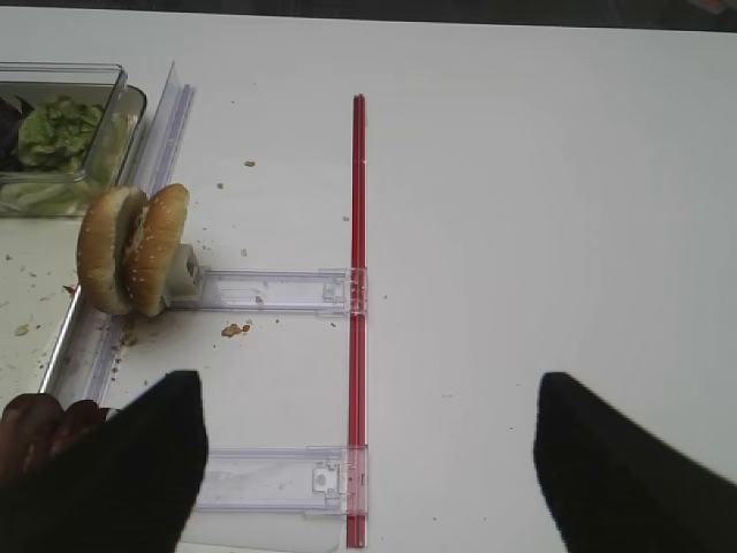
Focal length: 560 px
Q: Work out how far the gripper fingertips are from the red strip. Roughly is fine. Say it as you would aloud.
A: twenty-five centimetres
